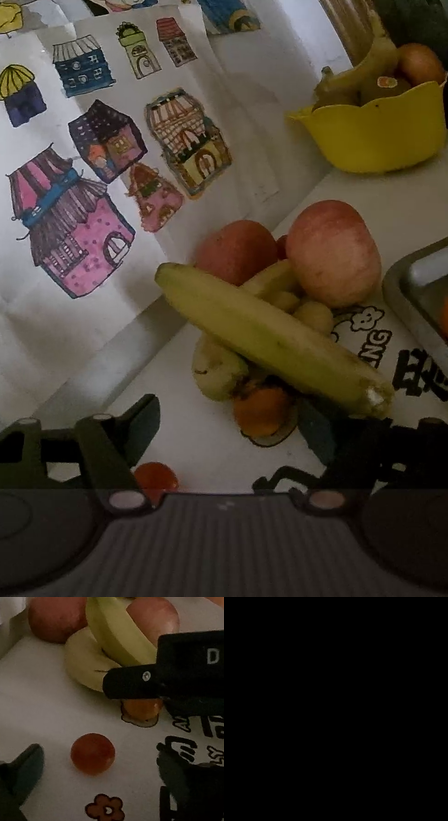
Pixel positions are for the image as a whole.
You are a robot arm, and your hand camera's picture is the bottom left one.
| the small red-orange tomato-like fruit at x=93, y=754 range from camera (mm) | 160 |
| the small red-orange tomato-like fruit at x=93, y=754 grasp width (mm) | 26 |
